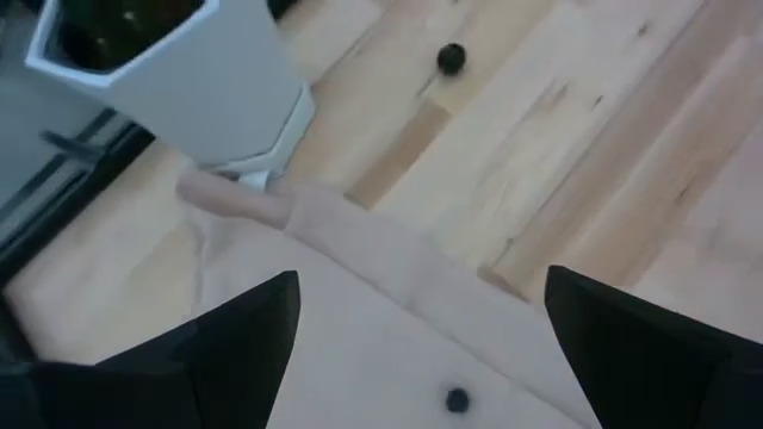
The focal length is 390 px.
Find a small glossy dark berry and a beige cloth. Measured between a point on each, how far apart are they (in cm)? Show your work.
Small glossy dark berry: pixel (451, 57), depth ≈ 31.5 cm
Beige cloth: pixel (411, 331), depth ≈ 25.8 cm
Offset across the image ≈ 21.1 cm
Depth offset = 31.5 - 25.8 = 5.7 cm
Distance = sqrt(offset across the image^2 + depth offset^2) = sqrt(21.1^2 + 5.7^2) = 21.9 cm
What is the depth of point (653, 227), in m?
0.256
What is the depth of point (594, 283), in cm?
9.3
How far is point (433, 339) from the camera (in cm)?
25.4
